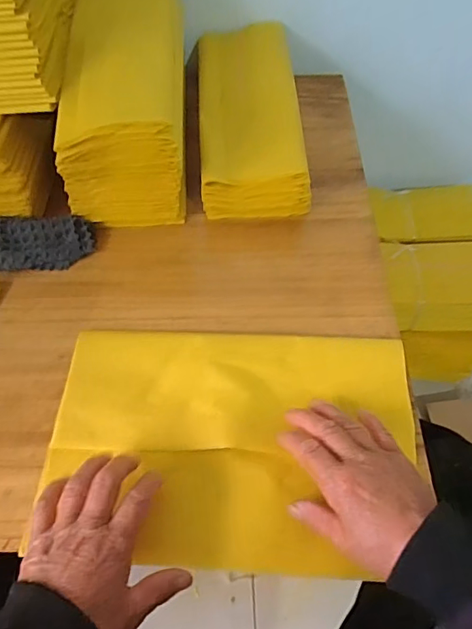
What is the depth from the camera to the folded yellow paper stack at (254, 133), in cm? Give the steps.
Opposite edges: (252, 24), (259, 219)
Real size parallel to the image plane ≈ 25.7 cm
Size in pixels = √((259 − 252)² + (219 − 24)²) = 195 px
Focal length ≈ 470 px
Depth = focal length × real size / size in pixels = 470 × 25.7 / 195 = 61.9 cm
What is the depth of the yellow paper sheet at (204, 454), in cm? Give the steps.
Opposite edges: (52, 437), (416, 459)
Real size parallel to the image plane ≈ 32.0 cm
Size in pixels = √((416 − 52)² + (459 − 437)²) = 365 px
Depth = focal length × real size / size in pixels = 470 × 32.0 / 365 = 41.2 cm
